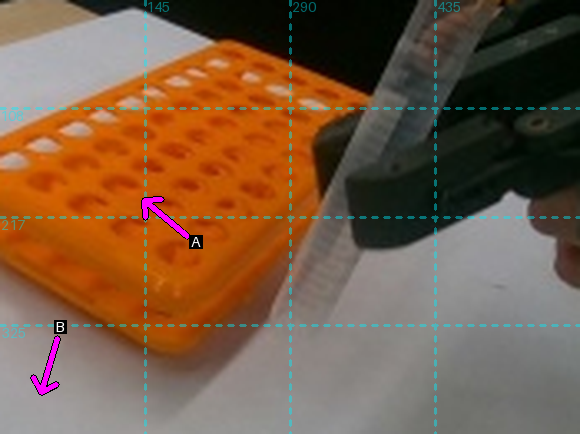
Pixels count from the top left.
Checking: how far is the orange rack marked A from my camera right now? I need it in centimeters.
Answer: 30.0 centimetres
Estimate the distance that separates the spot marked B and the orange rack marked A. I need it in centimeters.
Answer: 9.0 centimetres
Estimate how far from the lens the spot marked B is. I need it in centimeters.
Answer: 26.1 centimetres
